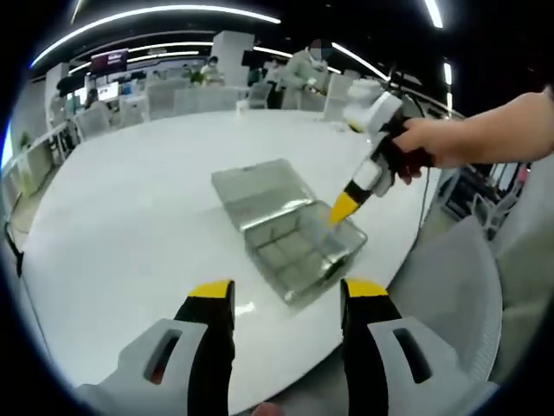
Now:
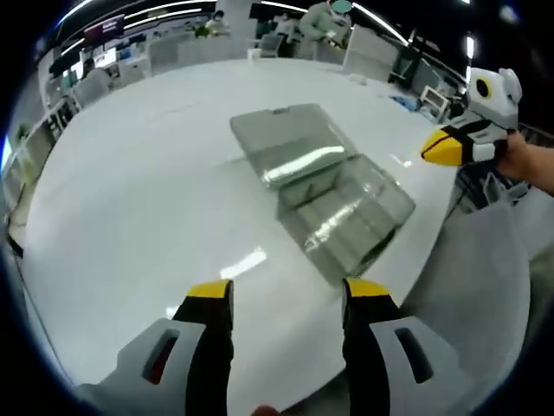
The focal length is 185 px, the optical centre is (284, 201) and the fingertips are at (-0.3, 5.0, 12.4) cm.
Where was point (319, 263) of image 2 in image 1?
[279, 290]
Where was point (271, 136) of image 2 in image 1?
[243, 189]
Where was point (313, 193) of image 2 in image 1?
[277, 234]
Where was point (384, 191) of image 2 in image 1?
[340, 230]
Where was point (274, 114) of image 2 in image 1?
[244, 171]
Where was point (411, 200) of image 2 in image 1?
[363, 235]
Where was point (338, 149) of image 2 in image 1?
[299, 198]
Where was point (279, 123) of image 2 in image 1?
[249, 178]
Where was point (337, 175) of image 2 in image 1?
[298, 219]
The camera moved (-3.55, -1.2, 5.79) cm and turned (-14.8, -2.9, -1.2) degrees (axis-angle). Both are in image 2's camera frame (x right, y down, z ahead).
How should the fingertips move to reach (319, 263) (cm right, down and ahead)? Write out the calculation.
Same point in image 1: (279, 290)
Lens distortion: too large to triangulate
Depth by eye ≈ 17.8 cm
Right of the camera ≈ 3.5 cm
Down from the camera ≈ 6.2 cm
From the fingertips = (right, down, depth) − fingertips = (3.5, 6.2, 17.8) − (-0.3, 5.0, 12.4) = (3.8, 1.2, 5.4) cm
Between the fingers? no
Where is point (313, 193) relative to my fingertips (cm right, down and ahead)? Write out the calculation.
Same point in image 1: (277, 234)
Lens distortion: small
With the camera's turn undone = (277, 234) rotated by (14.8, 2.9, 1.2) degrees = (286, 186)
Disparity in x = 286 − 313 = -27 px
Pixels from centre = 286 − 284 = 2 px
Depth = (focal length × move right − pixels from centre × move ahead) ÷ disparity = (185 × (-3.55) − 2 × 5.79) ÷ (-27) = (-656.75 − 11.58) ÷ (-27) = -668.33 ÷ (-27) = 24.8 cm
Right of the camera = (x − centre x) × depth ÷ focal length = (313 − 284) × 24.8 ÷ 185 = 3.9 cm
Down from the camera = (y − centre y) × depth ÷ focal length = (193 − 201) × 24.8 ÷ 185 = -1.1 cm
From the fingertips = (right, down, depth) − fingertips = (3.9, -1.1, 24.8) − (-0.3, 5.0, 12.4) = (4.2, -6.1, 12.4) cm
Between the fingers? no
